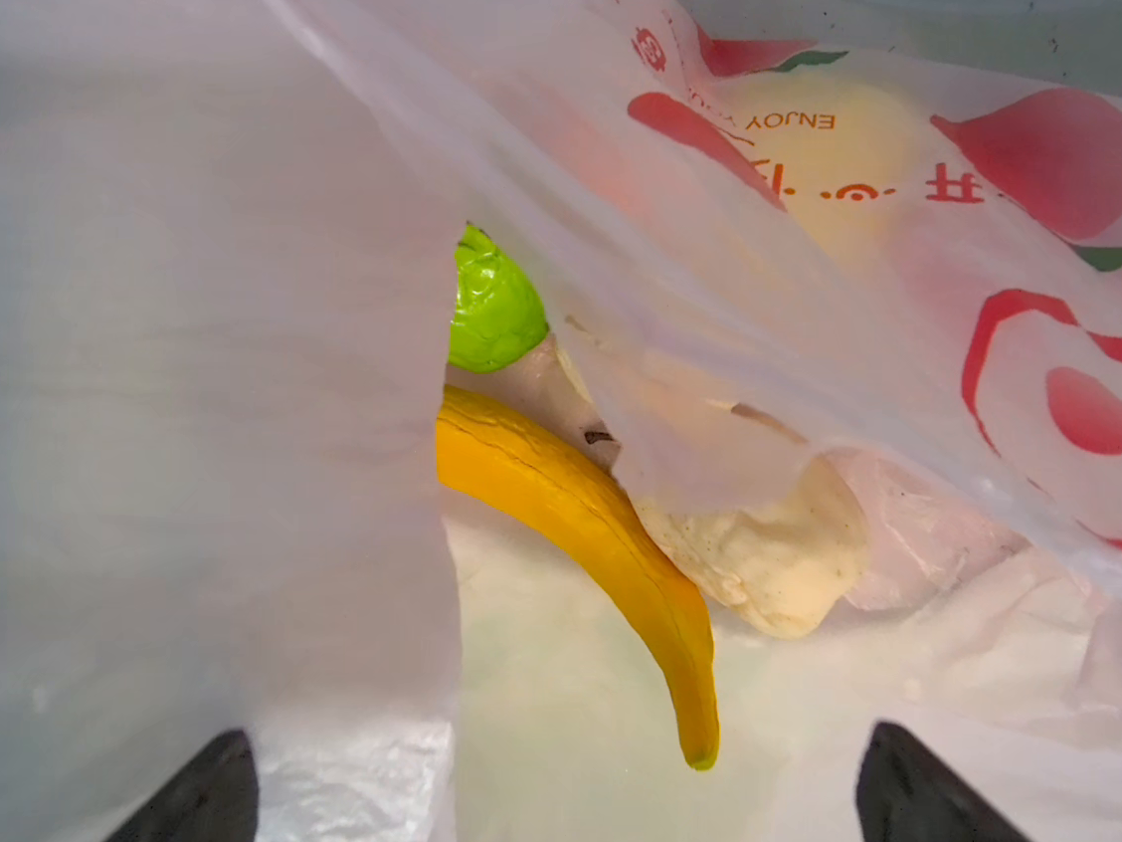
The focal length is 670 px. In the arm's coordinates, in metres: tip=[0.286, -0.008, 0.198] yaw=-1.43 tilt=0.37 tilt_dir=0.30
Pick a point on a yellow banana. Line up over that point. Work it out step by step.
Yellow banana: pixel (503, 457)
Going straight down, the gripper lands at: (575, 449)
Gap right in the image: about -0.027 m
Gap up in the image: about -0.001 m
Image right, in the arm's axes = (cos(yaw), sin(yaw)) = (cos(-1.43), sin(-1.43)) = (0.140, -0.990)
Image up, in the arm's axes = (-sin(yaw), cos(yaw)) = (0.990, 0.140)
Move = gap right * image right + gap up * image up = -0.027 * (0.140, -0.990) + (-0.001) * (0.990, 0.140) = (-0.005, 0.027) m
Goal = tip + move = (0.286, -0.008) + (-0.005, 0.027) = (0.281, 0.019) m
Length of the move = sqrt((-0.005)^2 + 0.027^2) = 0.027 m
Lined up before moving (within 0.02 m)? 0.027 >= 0.02, so no
